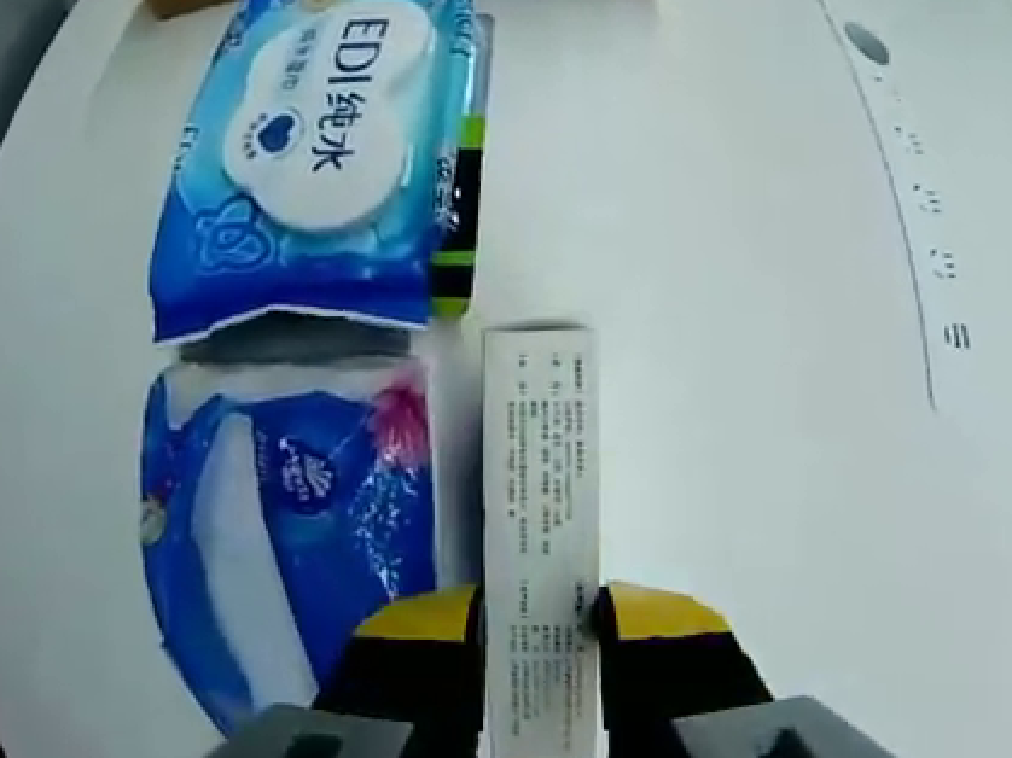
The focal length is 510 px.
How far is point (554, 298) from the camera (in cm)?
19.0
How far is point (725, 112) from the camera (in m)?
0.22
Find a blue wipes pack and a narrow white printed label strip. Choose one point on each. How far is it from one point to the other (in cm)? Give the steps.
Blue wipes pack: pixel (315, 158), depth ≈ 15.0 cm
Narrow white printed label strip: pixel (542, 372), depth ≈ 13.6 cm
Offset in the image plane ≈ 10.5 cm
Depth offset = 15.0 - 13.6 = 1.4 cm
Distance = sqrt(offset in the image plane^2 + depth offset^2) = sqrt(10.5^2 + 1.4^2) = 10.6 cm
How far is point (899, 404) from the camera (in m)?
0.20
